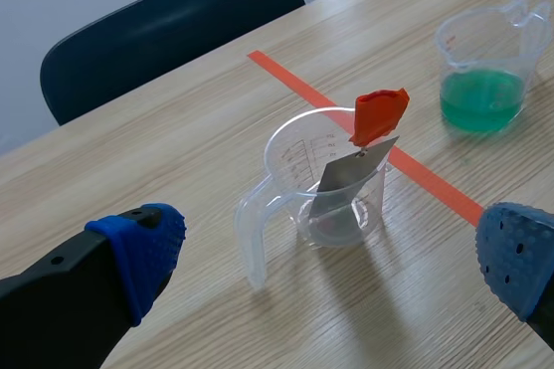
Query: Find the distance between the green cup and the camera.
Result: 32.5 cm
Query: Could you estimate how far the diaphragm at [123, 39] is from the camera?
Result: I can't find the diaphragm in this picture.
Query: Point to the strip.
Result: [327, 182]
